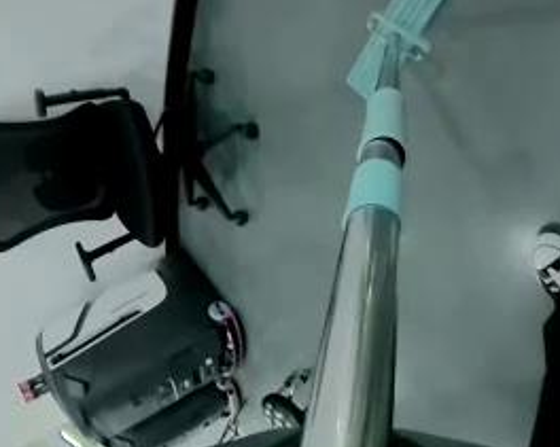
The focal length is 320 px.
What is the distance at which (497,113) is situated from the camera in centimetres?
56.0

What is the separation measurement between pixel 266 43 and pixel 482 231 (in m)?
0.92

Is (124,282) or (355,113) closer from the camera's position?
(355,113)

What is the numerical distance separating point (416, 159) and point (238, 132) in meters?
0.69

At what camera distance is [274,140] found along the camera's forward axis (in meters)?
1.14

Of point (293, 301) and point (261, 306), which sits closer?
point (293, 301)

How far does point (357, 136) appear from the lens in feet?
2.83

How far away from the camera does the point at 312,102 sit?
0.96 metres

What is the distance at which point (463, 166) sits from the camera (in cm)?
64.6

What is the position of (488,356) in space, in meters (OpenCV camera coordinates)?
(0.543, 0.348, 0.677)

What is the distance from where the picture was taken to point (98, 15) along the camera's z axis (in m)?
1.13

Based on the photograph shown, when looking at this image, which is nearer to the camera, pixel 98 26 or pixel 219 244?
pixel 98 26

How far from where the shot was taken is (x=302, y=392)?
4.749 ft

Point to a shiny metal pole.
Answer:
(361,295)

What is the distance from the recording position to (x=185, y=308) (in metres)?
1.79

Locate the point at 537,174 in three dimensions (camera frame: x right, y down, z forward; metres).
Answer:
(0.511, -0.117, 0.520)

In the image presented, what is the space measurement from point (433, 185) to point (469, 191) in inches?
3.62

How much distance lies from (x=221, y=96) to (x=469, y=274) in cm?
115.9
